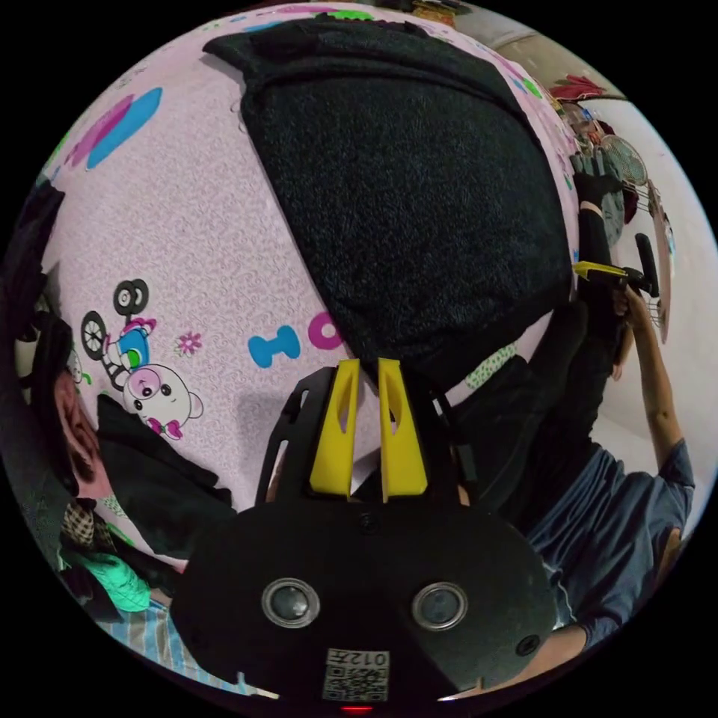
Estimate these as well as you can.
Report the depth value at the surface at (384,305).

228 mm.

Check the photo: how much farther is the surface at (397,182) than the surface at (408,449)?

104 mm.

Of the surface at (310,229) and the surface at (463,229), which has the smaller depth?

The surface at (310,229).

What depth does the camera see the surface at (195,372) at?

186 mm.

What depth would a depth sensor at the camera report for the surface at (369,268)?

208 mm.

